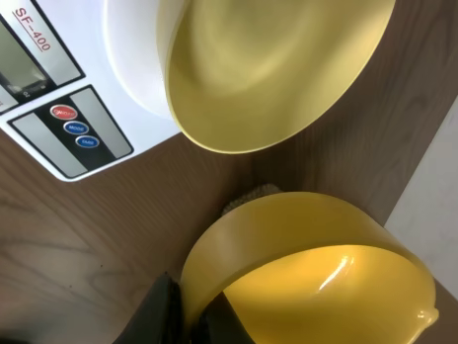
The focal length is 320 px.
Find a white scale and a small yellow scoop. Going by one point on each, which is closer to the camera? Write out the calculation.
White scale: pixel (50, 60), depth ≈ 16.9 cm
Small yellow scoop: pixel (329, 290), depth ≈ 11.4 cm
Depths: 11.4 < 16.9
Answer: small yellow scoop
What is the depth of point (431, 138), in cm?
53.8
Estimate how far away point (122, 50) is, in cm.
16.5
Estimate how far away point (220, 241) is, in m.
0.08
